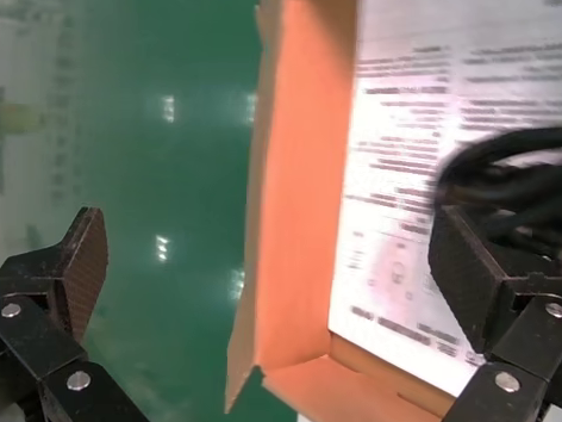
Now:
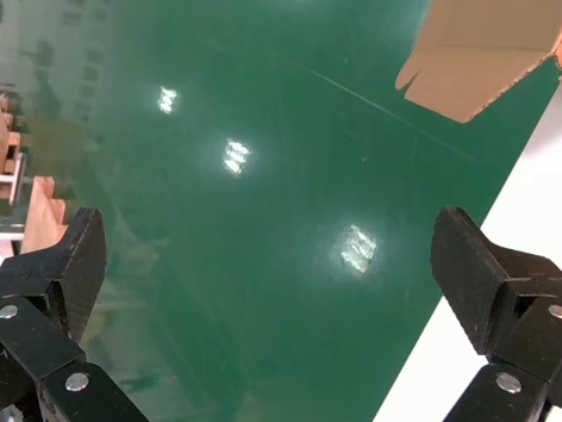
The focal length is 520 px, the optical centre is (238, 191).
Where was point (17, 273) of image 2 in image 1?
on the gripper
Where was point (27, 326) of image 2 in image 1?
on the gripper
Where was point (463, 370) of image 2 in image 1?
out of view
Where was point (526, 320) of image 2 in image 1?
on the gripper
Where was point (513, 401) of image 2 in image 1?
on the gripper
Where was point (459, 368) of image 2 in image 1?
out of view
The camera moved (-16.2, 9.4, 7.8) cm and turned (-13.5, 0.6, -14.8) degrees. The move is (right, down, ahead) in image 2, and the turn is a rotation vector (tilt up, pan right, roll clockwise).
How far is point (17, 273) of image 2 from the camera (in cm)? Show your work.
Match in image 1: it moves with the camera, so can't triangulate
Estimated depth ≈ 12.0 cm
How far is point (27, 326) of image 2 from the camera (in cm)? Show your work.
Match in image 1: it moves with the camera, so can't triangulate
Estimated depth ≈ 9.9 cm
